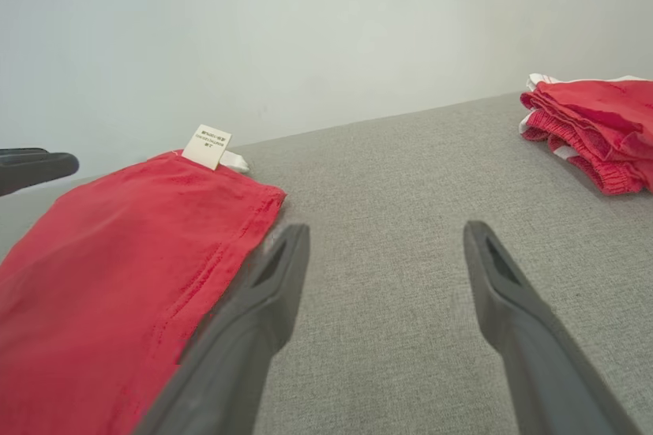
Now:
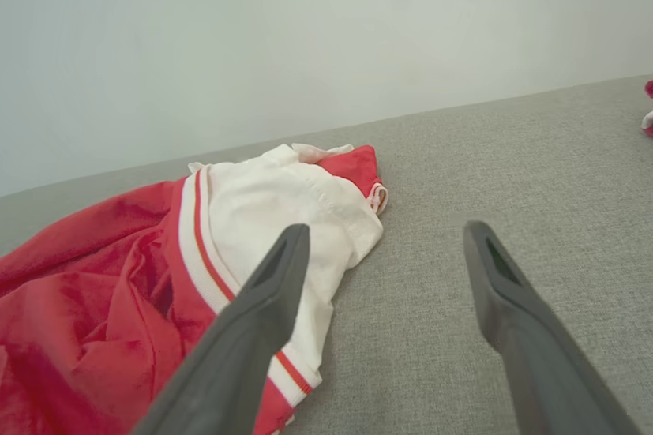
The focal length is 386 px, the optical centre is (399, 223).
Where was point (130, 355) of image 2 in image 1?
[55, 337]
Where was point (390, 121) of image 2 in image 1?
[313, 133]
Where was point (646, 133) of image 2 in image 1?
[523, 136]
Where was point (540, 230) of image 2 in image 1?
[426, 218]
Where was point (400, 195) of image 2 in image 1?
[313, 195]
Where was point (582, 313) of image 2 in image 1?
[450, 280]
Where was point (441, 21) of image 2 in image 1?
[362, 41]
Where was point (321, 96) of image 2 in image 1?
[252, 111]
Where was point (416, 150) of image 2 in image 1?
[332, 157]
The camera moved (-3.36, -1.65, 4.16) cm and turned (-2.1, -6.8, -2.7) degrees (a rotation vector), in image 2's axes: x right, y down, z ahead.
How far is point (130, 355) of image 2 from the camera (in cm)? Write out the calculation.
In image 1: (55, 337)
Lens distortion: too large to triangulate
Depth by eye ~ 17.5 cm
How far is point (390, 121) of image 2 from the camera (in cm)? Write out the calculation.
In image 1: (313, 133)
Lens distortion: small
Corrected for the turn = (313, 133) rotated by (2.1, 6.8, 2.7) degrees = (364, 117)
Shift in x = 364 - 390 = -26 px
Pixels from centre = 364 - 399 = -35 px
Depth = (focal length * move right - pixels from centre * move ahead) / shift = (386 * (-3.36) - (-35) * 4.16) / (-26) = (-1296.96 - (-145.6)) / (-26) = -1151.36 / (-26) = 44.3 cm
